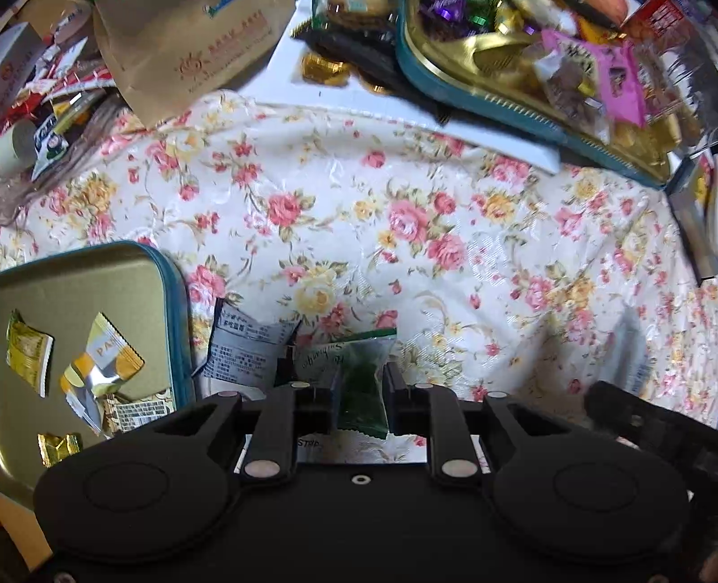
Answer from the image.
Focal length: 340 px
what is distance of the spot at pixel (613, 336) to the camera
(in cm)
21 centimetres
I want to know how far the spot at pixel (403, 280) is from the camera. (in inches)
8 inches
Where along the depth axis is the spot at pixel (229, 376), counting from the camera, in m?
0.17 metres
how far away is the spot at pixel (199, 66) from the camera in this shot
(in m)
0.17 metres
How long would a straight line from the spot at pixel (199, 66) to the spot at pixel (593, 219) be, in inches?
12 inches
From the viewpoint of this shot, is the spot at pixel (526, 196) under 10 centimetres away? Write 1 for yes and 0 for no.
0
